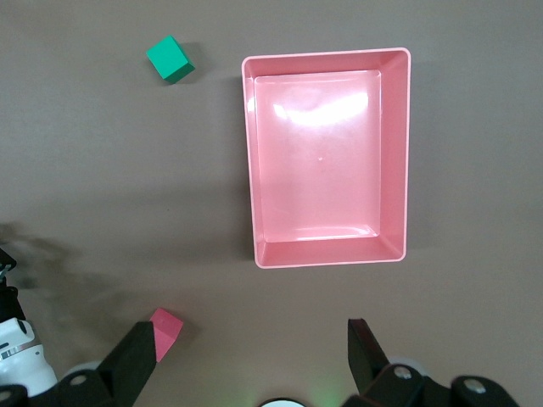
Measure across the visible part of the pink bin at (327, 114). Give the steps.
Real size ≈ 32.2 cm
Edges: (325, 53), (337, 263)
Size in the image = √((337 − 325)² + (263 − 53)²) = 210 px
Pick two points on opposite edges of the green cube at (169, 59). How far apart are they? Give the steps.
Real size ≈ 5.2 cm
Edges: (156, 69), (183, 51)
Size in the image = √((183 − 156)² + (69 − 51)²) = 32 px
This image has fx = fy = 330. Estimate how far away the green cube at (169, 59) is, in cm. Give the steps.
Depth = focal length × real size / size in the image = 330 × 5.2 / 32 = 53.6 cm
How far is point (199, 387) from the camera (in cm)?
69.3
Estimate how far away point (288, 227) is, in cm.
61.5
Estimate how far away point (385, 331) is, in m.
0.660
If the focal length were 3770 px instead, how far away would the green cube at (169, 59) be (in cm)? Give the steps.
Depth = focal length × real size / size in the image = 3770 × 5.2 / 32 = 612.6 cm
